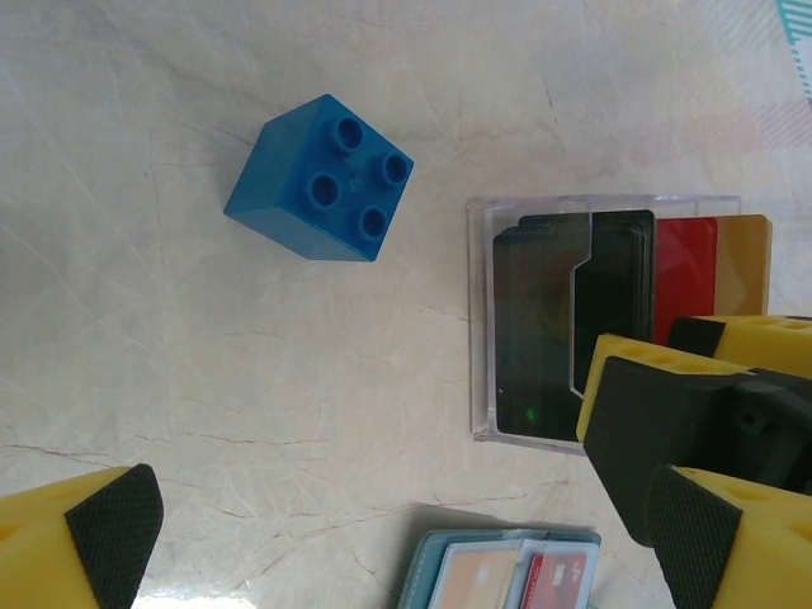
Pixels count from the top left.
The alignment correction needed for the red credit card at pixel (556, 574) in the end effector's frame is 8.1cm right and 16.5cm down.
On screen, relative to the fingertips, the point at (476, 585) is lower.
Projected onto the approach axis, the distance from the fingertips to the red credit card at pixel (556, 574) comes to 10.1cm.
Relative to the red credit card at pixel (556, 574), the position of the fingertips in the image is higher.
